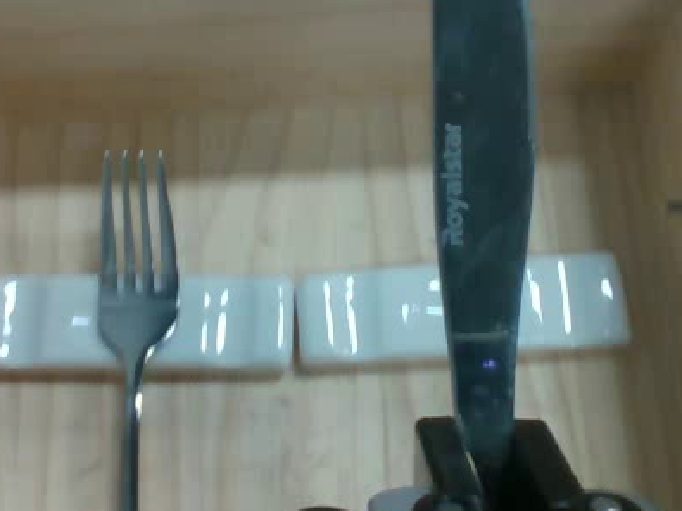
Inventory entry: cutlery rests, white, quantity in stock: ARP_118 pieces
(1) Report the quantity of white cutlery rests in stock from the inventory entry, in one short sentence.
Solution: There are ARP_118 pieces of white cutlery rests in stock.
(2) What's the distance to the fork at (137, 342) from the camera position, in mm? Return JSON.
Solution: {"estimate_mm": 356}
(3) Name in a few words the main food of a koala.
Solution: Eucalyptus leaves
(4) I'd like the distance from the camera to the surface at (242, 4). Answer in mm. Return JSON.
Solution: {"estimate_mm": 341}
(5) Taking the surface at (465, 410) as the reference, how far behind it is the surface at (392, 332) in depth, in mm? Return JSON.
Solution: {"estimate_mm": 188}
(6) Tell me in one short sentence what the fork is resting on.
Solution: The fork is resting on a glossy white utensil rest.
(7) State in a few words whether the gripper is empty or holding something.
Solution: Holding a flat, blade-like utensil
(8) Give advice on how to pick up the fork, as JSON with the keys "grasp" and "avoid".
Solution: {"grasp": "close the jaws across the narrow handle", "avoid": "pressing on or bending the tines"}
